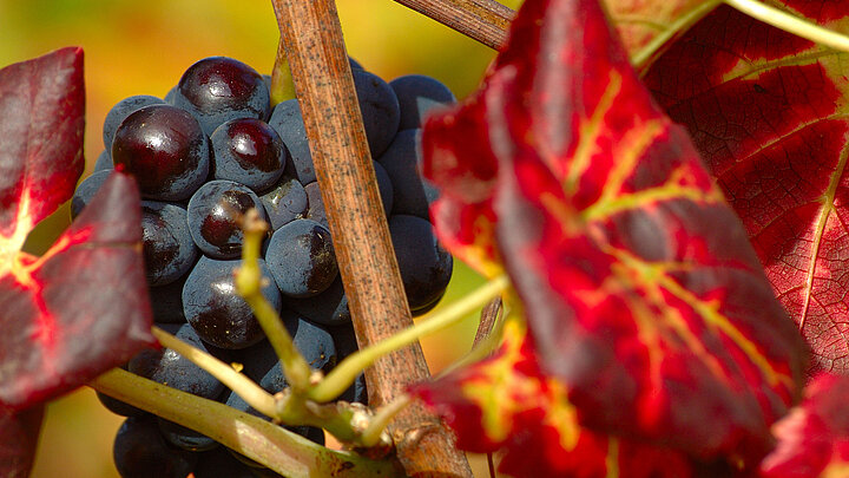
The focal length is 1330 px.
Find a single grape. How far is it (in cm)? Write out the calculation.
Position in the image: (163, 151)
Edges: (126, 117), (198, 187)
Size in the image = sqrt((198 - 126)^2 + (187 - 117)^2) = 100 px
Actual size ≈ 1.5 cm
Depth = focal length * actual size / size in the image = 1330 * 1.5 / 100 = 19.9 cm
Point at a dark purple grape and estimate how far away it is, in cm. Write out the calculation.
Position in the image: (303, 342)
Edges: (242, 372), (331, 336)
Size in the image = sqrt((331 - 242)^2 + (372 - 336)^2) = 96 px
Actual size ≈ 1.5 cm
Depth = focal length * actual size / size in the image = 1330 * 1.5 / 96 = 20.8 cm
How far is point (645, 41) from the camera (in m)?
0.172
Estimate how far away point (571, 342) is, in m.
0.127
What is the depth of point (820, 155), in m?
0.200
